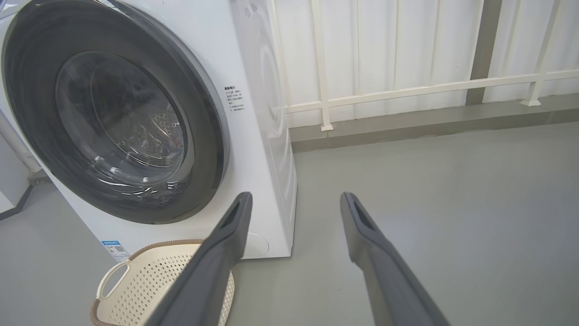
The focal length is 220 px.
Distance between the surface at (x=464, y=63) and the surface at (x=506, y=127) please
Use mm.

About 384 mm.

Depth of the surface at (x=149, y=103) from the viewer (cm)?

Estimated at 47.0 cm.

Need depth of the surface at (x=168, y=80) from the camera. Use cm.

I'd say 38.1 cm.

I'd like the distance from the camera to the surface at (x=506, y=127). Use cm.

It's 107.1 cm away.

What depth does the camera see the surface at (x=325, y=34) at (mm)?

1065 mm from the camera.

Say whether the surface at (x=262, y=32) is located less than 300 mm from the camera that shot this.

No.

